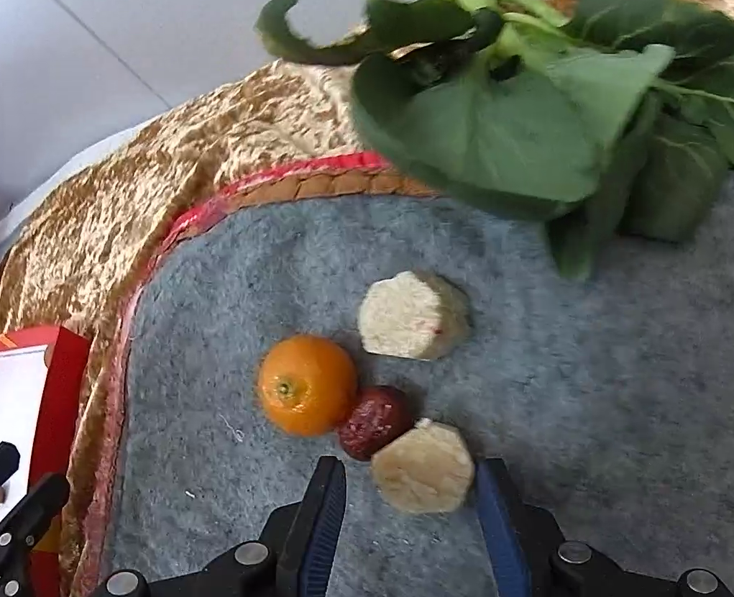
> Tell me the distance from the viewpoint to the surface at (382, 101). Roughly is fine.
11cm
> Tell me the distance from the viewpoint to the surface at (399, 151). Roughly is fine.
9cm
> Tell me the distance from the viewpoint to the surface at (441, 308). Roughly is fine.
13cm
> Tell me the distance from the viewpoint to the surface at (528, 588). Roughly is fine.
6cm
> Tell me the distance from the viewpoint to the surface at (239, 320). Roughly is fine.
18cm
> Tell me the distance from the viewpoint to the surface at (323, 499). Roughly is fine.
9cm
